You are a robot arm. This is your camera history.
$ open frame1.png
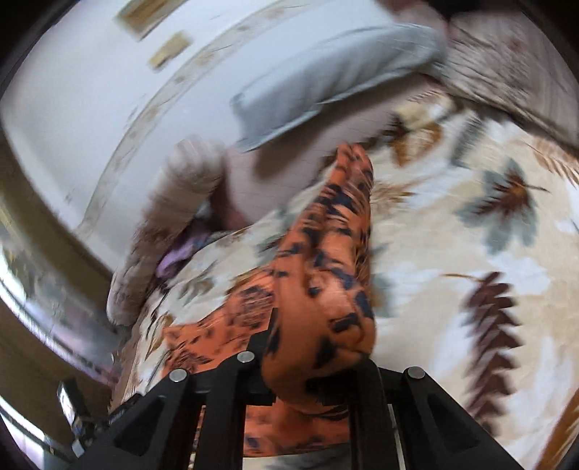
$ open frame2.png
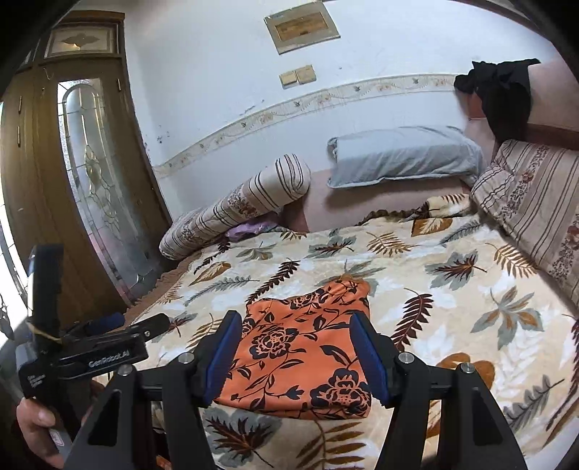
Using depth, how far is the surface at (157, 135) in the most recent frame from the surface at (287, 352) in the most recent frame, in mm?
1565 mm.
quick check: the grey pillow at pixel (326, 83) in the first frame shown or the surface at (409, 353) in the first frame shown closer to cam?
The surface at (409, 353) in the first frame shown.
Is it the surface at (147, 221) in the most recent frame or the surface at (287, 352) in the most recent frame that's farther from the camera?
The surface at (147, 221) in the most recent frame.
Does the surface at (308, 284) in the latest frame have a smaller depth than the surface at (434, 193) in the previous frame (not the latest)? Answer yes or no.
No.
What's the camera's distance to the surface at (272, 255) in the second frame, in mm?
759 mm.
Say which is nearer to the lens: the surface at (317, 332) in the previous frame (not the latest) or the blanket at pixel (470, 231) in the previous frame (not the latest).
The surface at (317, 332) in the previous frame (not the latest).
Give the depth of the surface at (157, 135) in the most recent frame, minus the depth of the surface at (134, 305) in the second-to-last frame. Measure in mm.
511 mm.
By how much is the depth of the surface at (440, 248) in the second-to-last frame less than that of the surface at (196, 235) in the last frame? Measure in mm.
654 mm.
